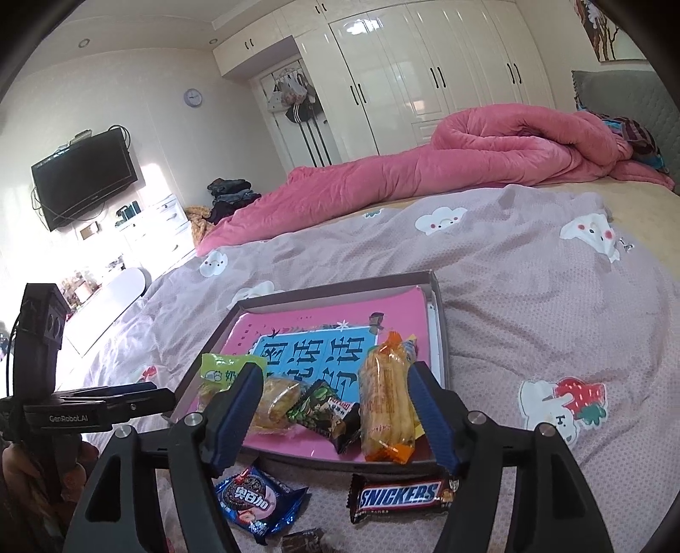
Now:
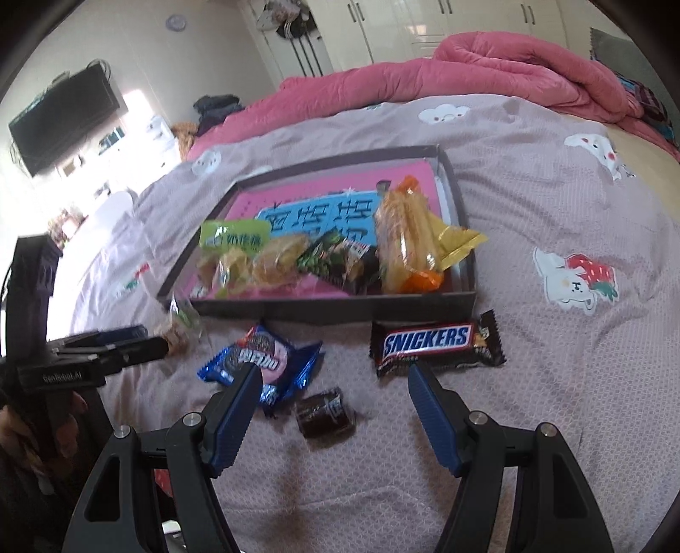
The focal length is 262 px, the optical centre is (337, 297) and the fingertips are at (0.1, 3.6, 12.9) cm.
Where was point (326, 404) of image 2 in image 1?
[306, 543]
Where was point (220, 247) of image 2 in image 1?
[219, 383]
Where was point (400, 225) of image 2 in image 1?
[378, 396]
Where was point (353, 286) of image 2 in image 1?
[336, 443]
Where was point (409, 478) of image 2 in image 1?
out of view
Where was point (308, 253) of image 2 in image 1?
[298, 406]
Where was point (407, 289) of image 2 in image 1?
[381, 456]
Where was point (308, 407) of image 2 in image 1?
[292, 543]
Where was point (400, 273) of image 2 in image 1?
[375, 444]
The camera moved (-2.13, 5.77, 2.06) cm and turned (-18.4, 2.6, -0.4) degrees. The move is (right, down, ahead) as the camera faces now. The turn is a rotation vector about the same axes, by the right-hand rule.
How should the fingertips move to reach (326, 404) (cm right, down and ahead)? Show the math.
Match in image 1: (306, 543)
Lens distortion: too large to triangulate
Depth by eye ≈ 13.6 cm
Right of the camera ≈ -0.6 cm
Down from the camera ≈ 5.9 cm
Offset = (right, down, depth) − fingertips = (-0.6, 5.9, 13.6) − (0.1, 3.6, 12.9) = (-0.7, 2.3, 0.7) cm
Between the fingers? no
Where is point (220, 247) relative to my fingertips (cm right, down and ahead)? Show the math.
Match in image 1: (219, 383)
Lens distortion: too large to triangulate
Depth by eye ≈ 24.0 cm
Right of the camera ≈ -11.7 cm
Down from the camera ≈ -5.0 cm
Offset = (right, down, depth) − fingertips = (-11.7, -5.0, 24.0) − (0.1, 3.6, 12.9) = (-11.8, -8.6, 11.1) cm
Between the fingers? no
